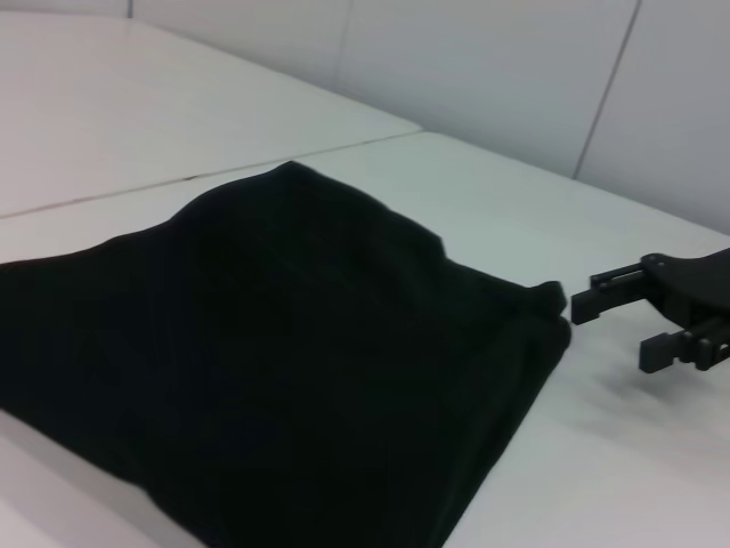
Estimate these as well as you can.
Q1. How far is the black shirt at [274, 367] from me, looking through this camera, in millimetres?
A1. 350 millimetres

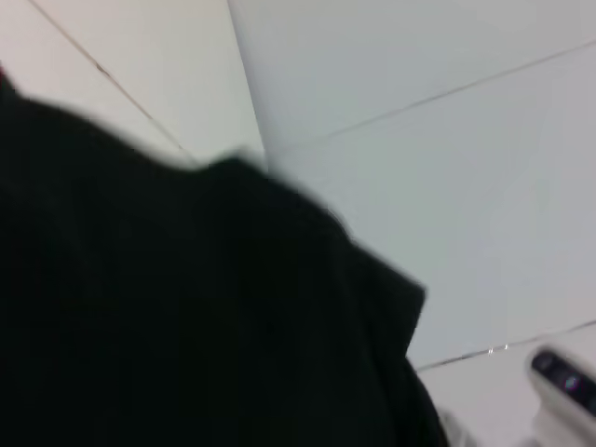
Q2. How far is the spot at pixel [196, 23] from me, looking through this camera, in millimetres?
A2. 666 millimetres

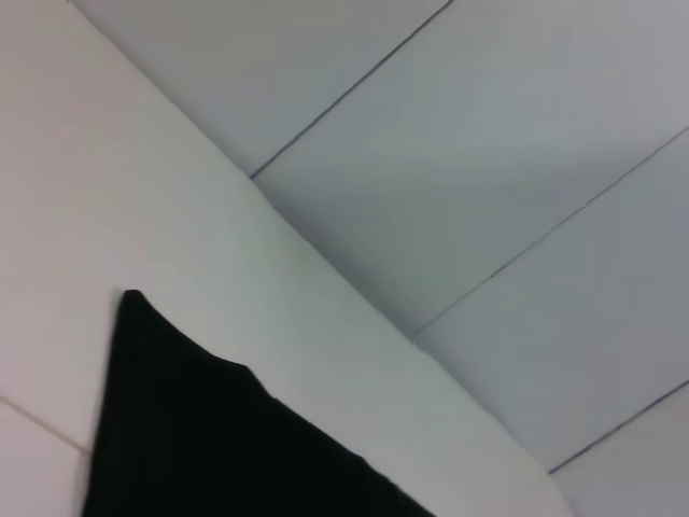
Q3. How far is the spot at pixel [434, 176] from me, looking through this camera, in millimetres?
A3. 914 millimetres

